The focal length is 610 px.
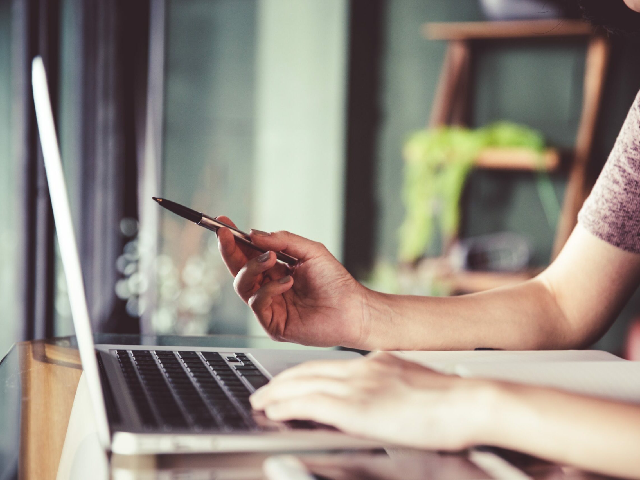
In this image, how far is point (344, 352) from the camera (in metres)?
0.77

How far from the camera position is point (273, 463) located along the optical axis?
374mm

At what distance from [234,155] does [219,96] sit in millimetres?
266

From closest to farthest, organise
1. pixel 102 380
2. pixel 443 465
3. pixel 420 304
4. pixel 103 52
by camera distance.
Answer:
pixel 443 465 → pixel 102 380 → pixel 420 304 → pixel 103 52

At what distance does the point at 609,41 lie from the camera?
243 cm

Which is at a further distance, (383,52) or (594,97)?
(383,52)

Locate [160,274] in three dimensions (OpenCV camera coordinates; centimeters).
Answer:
(-69, 15, 264)

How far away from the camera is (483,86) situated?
2760 mm

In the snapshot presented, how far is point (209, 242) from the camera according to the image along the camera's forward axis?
270cm

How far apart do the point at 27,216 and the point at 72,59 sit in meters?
0.57

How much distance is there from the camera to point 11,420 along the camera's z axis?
1.62ft

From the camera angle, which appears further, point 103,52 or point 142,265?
point 142,265

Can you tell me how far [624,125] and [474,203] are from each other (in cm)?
194

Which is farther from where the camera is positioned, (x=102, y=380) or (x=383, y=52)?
(x=383, y=52)

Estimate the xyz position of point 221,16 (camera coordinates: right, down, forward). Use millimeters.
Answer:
(-436, -987, 2708)

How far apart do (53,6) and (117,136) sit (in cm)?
68

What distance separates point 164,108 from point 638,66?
2.04 m

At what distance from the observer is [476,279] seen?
249 cm

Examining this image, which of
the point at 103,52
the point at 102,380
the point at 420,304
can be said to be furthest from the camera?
the point at 103,52

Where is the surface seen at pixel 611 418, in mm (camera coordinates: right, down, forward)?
(197, 121, 416)

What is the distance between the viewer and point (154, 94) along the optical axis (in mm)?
2627

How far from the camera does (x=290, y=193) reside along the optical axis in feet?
9.00

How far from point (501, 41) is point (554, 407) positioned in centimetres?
256
